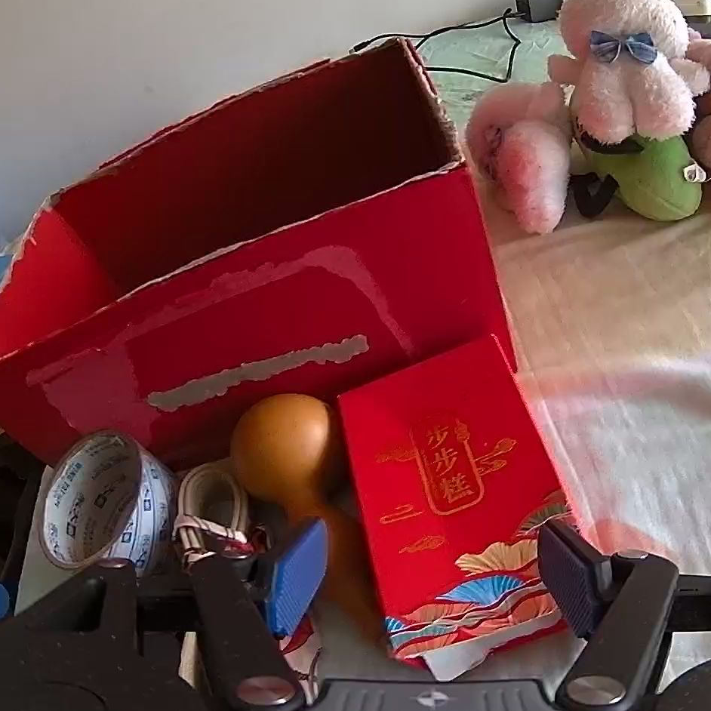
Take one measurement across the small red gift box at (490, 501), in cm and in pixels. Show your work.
Physical span ≈ 7.9 cm
Opposite edges: (364, 530), (560, 486)
Span in the image = √((560 - 364)² + (530 - 486)²) = 201 px
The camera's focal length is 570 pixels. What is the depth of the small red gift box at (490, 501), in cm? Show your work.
Distance from the camera = focal length · physical span / span in the image = 570 · 7.9 / 201 = 22.4 cm
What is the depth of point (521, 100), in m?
0.35
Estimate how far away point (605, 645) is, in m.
0.07
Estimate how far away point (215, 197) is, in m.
0.38
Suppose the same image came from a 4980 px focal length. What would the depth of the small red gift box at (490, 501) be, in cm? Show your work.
Distance from the camera = focal length · physical span / span in the image = 4980 · 7.9 / 201 = 195.7 cm
